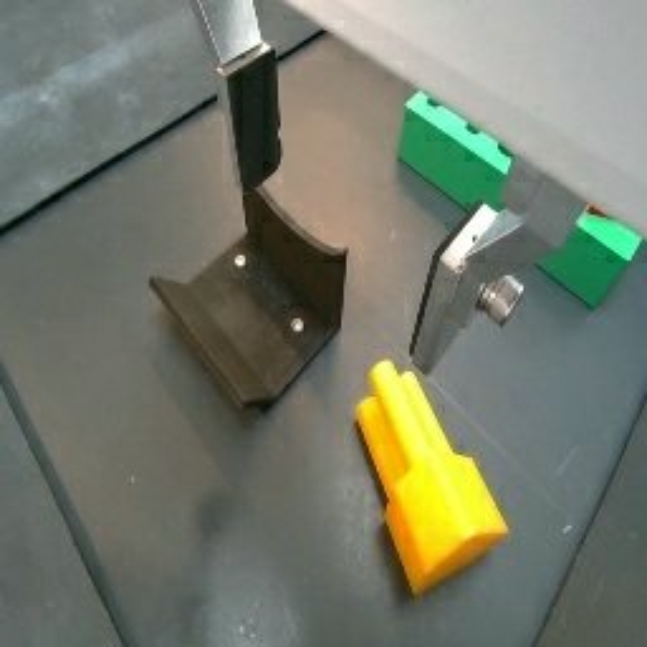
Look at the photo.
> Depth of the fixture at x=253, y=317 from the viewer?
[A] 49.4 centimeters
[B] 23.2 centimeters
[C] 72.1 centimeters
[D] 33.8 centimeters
D
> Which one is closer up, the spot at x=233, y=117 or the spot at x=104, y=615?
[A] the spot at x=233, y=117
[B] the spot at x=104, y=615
A
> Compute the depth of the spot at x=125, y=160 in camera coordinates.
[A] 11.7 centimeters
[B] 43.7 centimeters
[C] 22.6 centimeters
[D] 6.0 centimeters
B
